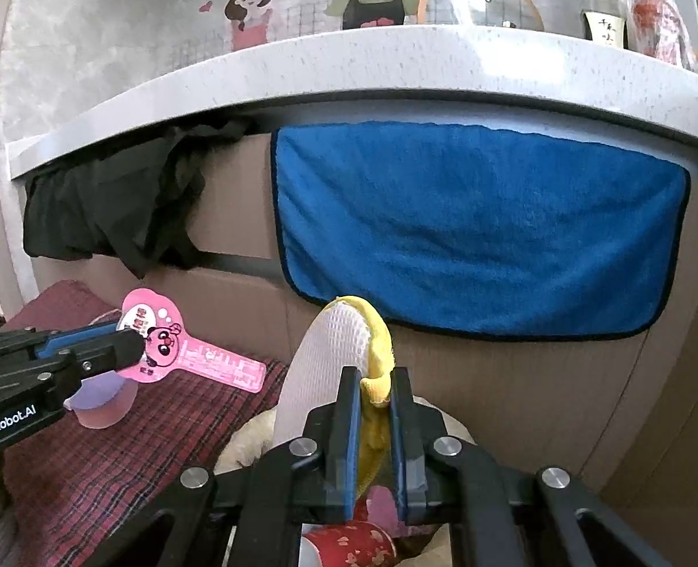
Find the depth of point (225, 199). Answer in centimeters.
35.7 cm
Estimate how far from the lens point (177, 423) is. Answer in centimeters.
30.8 cm
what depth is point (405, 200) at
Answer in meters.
0.273 m
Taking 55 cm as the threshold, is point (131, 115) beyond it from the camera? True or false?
false
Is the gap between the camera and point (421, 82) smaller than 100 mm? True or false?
false
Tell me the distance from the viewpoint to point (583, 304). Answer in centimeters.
24.4 cm
